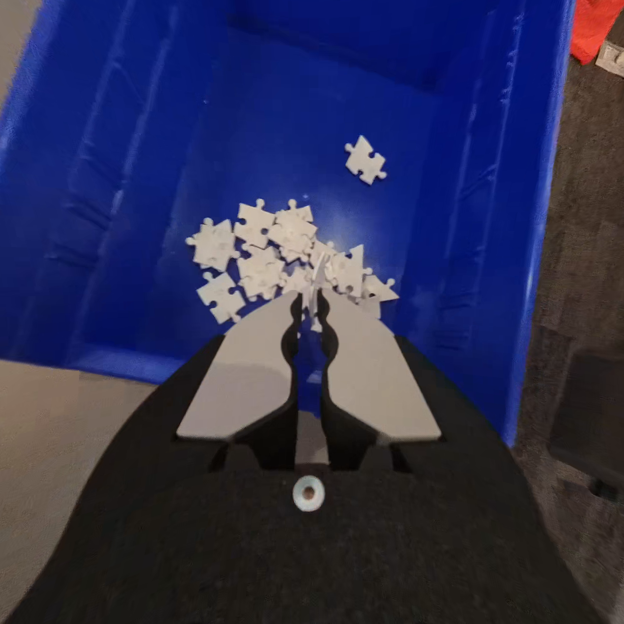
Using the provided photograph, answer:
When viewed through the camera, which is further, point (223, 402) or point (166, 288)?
point (166, 288)

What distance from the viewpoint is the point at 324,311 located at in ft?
0.374

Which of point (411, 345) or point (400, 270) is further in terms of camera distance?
point (400, 270)

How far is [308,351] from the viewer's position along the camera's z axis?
199 mm

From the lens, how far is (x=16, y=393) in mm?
175

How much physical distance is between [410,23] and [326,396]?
0.272 metres

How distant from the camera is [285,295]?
0.118m

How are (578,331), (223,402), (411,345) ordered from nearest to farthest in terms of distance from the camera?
(223,402) → (411,345) → (578,331)

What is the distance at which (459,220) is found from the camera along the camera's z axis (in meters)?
0.161

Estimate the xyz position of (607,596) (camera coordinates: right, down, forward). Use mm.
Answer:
(1092, 1050, 967)

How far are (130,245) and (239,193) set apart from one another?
8.5 cm

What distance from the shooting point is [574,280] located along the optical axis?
1013mm

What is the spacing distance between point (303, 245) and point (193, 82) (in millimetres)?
136

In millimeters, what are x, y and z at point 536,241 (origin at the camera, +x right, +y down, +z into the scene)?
(98, -31, 114)

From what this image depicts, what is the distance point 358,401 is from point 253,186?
7.41 inches

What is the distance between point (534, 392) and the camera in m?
0.967

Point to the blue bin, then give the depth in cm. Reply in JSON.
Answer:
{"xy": [101, 169], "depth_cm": 12.9}

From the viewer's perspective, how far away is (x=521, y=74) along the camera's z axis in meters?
0.141
